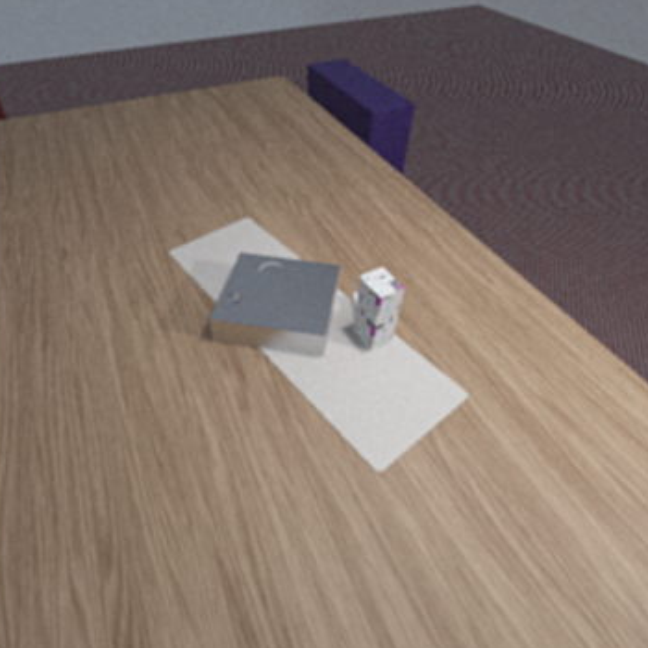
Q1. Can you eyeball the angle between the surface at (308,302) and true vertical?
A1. roughly 90°

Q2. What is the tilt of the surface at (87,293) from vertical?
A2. roughly 90°

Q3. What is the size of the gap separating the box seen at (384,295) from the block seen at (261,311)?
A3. roughly 4.1 centimetres

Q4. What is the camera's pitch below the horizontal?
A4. roughly 48°

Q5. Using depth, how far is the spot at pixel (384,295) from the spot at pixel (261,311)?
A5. roughly 20.9 centimetres

